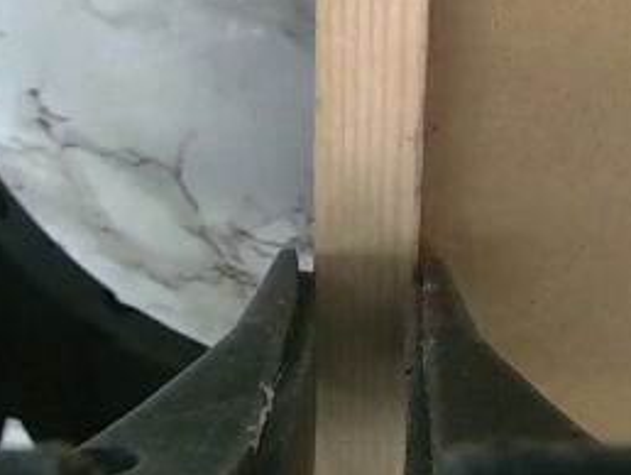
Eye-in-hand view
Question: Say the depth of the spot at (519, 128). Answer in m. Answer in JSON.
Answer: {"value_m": 0.132}

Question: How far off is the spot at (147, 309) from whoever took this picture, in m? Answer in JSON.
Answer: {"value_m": 0.333}

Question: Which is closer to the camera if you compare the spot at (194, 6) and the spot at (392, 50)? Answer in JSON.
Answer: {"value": "spot at (392, 50)"}

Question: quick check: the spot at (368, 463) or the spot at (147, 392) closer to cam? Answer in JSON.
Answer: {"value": "spot at (368, 463)"}

